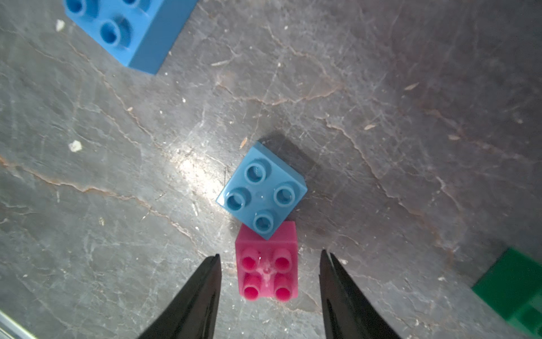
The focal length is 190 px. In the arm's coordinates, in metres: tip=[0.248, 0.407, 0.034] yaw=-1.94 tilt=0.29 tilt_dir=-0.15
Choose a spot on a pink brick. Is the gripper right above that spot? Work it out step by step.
Pink brick: at (266, 258)
Spot straight below the gripper: (268, 272)
Error right in the picture ≈ -0.001 m
Error up in the picture ≈ 0.008 m
Picture right, in the arm's axes = (cos(yaw), sin(yaw)) = (cos(-1.94), sin(-1.94)) = (-0.361, -0.933)
Picture up, in the arm's axes = (-sin(yaw), cos(yaw)) = (0.933, -0.361)
Move = error right × picture right + error up × picture up = -0.001 × (-0.361, -0.933) + 0.008 × (0.933, -0.361) = (0.008, -0.002) m
Goal = tip + move = (0.248, 0.407) + (0.008, -0.002) = (0.256, 0.405) m
Length of the move = √(0.008² + (-0.002)²) = 0.008 m
Lined up (within 0.02 m)? 0.008 < 0.02, so yes
